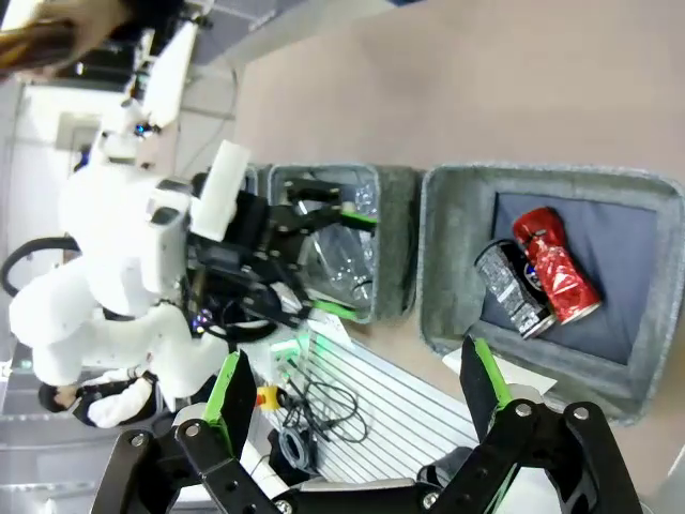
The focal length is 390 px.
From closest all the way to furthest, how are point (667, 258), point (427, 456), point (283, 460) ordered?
point (667, 258) → point (427, 456) → point (283, 460)

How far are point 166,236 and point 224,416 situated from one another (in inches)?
9.22

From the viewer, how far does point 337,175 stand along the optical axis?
65.9 centimetres

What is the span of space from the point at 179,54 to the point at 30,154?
3984 millimetres

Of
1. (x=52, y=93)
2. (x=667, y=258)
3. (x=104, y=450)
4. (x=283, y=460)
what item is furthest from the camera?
(x=52, y=93)

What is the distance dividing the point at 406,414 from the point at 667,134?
2.271 ft

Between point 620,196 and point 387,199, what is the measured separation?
0.282m

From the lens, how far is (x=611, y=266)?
346 mm

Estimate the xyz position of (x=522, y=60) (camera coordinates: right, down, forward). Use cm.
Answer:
(23.1, -26.2, 41.4)

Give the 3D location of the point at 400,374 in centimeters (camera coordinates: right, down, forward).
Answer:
(12.0, 22.7, 77.7)

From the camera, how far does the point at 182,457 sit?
0.091 metres

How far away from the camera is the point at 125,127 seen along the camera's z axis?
1.609 meters

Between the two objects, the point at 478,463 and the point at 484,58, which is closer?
the point at 478,463

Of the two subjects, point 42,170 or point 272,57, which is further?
point 42,170

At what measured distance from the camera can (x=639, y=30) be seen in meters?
0.286

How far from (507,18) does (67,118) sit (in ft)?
18.702

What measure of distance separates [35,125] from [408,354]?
5778mm

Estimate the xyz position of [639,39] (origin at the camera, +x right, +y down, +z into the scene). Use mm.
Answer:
(334, -253, 288)

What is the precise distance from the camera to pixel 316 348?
98.5cm

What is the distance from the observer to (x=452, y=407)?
0.677 meters

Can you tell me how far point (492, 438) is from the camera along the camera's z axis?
0.089 m

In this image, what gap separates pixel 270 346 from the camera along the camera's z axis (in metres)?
1.006

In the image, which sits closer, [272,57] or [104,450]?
[272,57]
